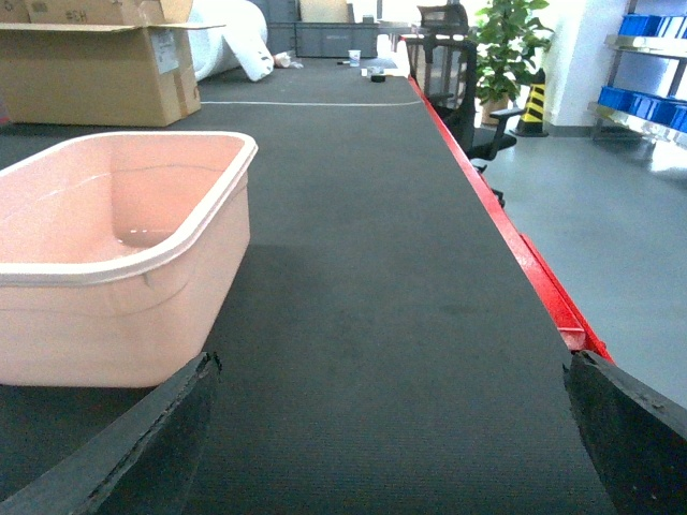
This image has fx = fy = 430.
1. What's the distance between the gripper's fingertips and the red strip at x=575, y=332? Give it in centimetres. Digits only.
42.9
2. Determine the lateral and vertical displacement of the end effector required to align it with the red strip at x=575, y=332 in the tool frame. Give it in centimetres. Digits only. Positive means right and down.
22.8, 22.0
